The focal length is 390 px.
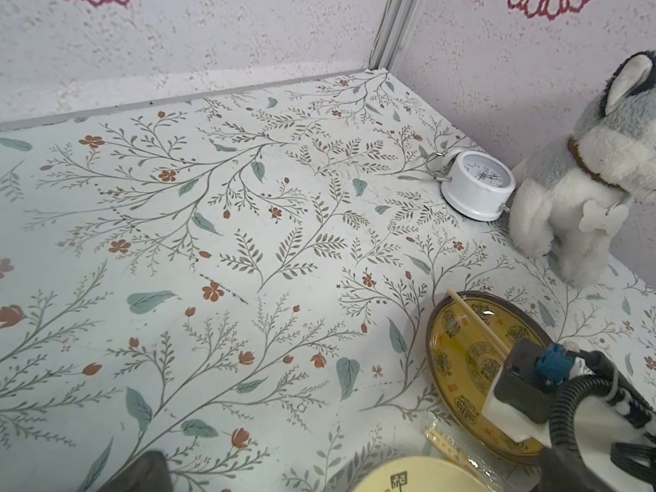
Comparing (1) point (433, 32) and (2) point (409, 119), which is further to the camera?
(1) point (433, 32)

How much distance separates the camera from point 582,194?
40.6 cm

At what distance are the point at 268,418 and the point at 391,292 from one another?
6.16 inches

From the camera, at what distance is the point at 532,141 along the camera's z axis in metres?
0.590

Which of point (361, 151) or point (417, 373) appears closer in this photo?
point (417, 373)

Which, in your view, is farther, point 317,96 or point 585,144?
point 317,96

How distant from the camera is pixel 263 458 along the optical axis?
0.836 ft

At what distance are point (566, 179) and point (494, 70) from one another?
0.883 feet

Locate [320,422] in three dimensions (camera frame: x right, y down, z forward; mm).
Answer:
(-5, 118, 276)

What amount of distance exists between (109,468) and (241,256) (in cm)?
16.8

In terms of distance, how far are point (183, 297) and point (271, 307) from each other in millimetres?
67

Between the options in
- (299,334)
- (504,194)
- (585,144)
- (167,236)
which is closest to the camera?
(299,334)

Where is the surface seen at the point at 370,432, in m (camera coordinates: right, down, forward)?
(0.031, 0.127, 0.279)

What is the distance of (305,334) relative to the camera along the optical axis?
1.043 feet

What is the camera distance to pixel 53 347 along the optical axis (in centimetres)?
26.9

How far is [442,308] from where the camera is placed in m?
0.352

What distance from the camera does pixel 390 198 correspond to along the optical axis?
18.18 inches

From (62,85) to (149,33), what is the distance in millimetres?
98

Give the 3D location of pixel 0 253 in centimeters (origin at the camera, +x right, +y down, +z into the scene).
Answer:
(-23.0, 0.5, 30.1)

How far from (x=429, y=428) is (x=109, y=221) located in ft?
0.990

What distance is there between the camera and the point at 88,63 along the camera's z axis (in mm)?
413

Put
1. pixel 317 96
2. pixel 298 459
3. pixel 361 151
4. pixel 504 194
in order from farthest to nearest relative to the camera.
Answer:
pixel 317 96 → pixel 361 151 → pixel 504 194 → pixel 298 459

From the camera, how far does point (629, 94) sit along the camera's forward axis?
13.55 inches
